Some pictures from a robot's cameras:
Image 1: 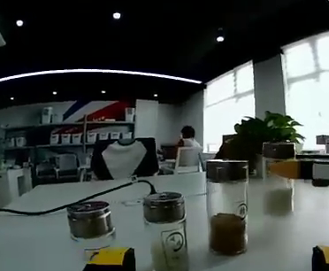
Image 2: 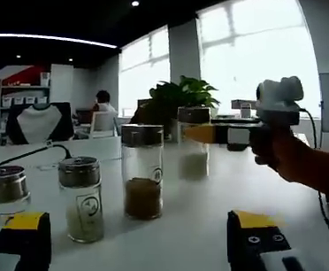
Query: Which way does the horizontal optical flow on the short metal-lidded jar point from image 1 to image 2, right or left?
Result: left
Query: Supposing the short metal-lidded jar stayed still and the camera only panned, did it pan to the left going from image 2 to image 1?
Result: yes
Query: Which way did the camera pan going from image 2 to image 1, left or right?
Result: left
